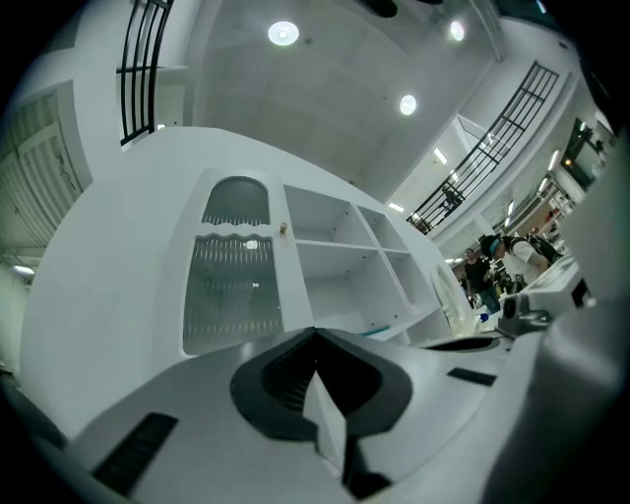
What's the range from the camera to the small knob at (282, 226)? -> Its depth is about 374 mm.
From the camera, how far is the spot at (200, 279)? -> I'd estimate 252 mm.
Distance of the spot at (323, 137) from the lens? -> Somewhere near 3643 mm.
camera to the spot at (439, 319) distance pls -> Estimated at 559 mm.
